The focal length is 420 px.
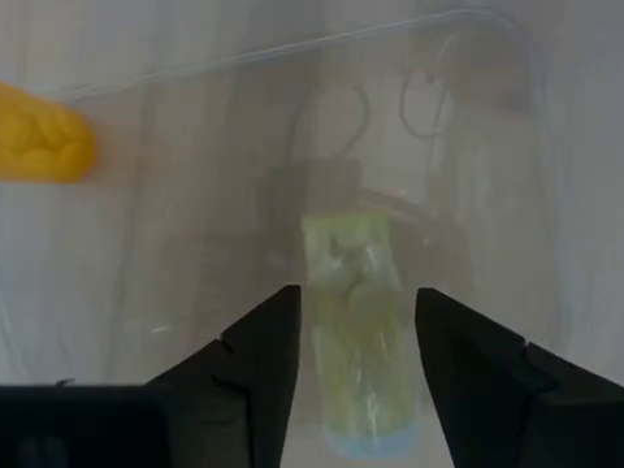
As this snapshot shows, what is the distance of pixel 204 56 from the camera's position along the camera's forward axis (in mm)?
117

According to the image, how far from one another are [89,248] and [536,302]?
0.443 feet

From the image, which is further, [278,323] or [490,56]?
[490,56]

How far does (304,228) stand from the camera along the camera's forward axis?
123 millimetres

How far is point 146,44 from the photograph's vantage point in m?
0.116

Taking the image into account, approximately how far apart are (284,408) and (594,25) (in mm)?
134

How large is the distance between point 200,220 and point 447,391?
0.079 metres

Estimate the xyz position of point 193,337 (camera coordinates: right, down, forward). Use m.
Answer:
(-0.035, 0.031, 0.126)

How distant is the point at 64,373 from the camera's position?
0.127m

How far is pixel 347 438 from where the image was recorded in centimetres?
13.2

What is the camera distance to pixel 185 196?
0.399ft

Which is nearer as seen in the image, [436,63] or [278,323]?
[278,323]

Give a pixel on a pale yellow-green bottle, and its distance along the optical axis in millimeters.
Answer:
(358, 330), 127 millimeters

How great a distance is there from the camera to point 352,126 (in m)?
0.120

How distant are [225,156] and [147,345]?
0.060m

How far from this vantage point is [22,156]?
9.4 cm

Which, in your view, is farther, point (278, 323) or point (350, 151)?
point (350, 151)

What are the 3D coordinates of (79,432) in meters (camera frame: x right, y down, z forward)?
(-0.020, 0.017, 0.036)
